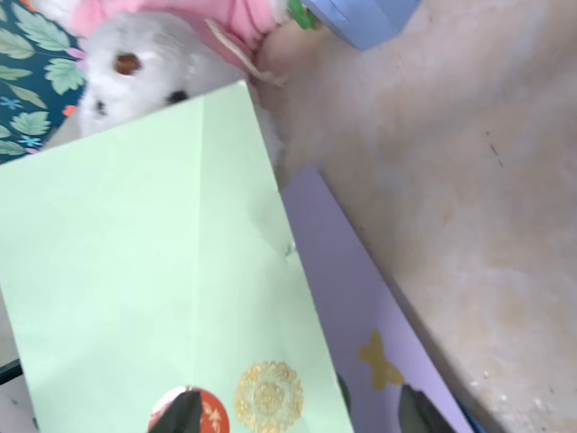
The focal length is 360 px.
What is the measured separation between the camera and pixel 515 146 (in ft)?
0.519

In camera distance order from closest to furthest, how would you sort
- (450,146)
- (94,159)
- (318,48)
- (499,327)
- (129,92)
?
(94,159) < (499,327) < (450,146) < (129,92) < (318,48)

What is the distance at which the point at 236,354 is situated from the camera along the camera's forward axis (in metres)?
0.128

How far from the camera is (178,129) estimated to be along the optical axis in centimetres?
12.6

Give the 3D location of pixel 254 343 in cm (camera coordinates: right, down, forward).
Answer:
(-1.2, 4.2, 12.8)

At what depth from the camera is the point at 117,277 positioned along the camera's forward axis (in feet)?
0.423

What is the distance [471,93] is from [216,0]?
164 mm

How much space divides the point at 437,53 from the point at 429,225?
0.085 meters

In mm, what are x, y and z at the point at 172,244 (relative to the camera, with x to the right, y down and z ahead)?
(-41, 9, 128)

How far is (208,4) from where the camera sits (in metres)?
0.227

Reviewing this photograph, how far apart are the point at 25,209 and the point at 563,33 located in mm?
224

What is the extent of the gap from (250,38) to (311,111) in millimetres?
71

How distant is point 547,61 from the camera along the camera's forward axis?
15.4 centimetres

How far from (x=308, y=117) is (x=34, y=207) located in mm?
162

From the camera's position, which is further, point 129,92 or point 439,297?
point 129,92

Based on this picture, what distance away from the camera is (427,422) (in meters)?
0.081

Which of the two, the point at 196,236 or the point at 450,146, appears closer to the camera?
the point at 196,236

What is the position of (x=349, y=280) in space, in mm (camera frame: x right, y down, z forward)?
(34, 33, 201)

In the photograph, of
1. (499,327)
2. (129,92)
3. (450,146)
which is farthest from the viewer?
(129,92)

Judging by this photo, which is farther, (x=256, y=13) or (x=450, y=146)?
(x=256, y=13)

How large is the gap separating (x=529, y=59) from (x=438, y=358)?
5.21 inches

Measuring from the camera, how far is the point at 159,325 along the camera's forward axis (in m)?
0.128

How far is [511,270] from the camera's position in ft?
0.504
